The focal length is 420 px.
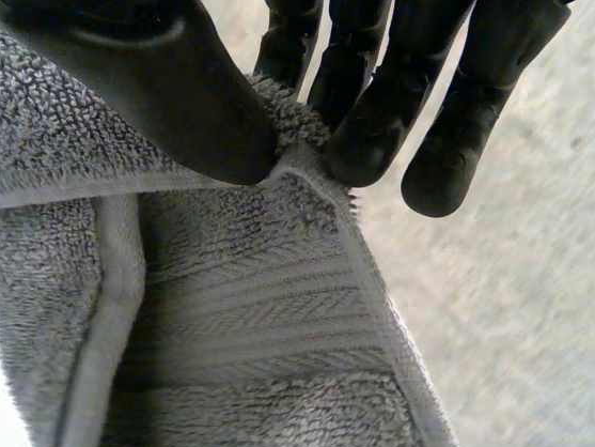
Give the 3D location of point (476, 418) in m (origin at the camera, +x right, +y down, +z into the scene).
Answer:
(0.261, 0.284, 0.608)

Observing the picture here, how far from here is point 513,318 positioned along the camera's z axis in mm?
592

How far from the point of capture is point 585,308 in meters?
0.565

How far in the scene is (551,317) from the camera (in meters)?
0.577

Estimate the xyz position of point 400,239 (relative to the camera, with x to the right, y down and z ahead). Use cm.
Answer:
(15.5, 2.3, 63.5)

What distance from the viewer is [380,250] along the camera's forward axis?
642mm

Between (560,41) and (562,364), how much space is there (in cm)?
44.7

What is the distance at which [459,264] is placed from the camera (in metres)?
0.611

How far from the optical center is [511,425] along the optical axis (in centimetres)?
59.6

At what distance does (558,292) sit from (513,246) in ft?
0.278

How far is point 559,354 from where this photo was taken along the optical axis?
0.576 meters

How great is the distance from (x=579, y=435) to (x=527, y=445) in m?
0.069

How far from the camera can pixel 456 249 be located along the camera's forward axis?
2.007 feet

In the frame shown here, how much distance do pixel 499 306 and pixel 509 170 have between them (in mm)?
194

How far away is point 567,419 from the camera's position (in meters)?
0.575

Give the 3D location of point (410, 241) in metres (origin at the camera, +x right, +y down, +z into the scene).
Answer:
(0.170, 0.026, 0.630)

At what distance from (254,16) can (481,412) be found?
71.1cm
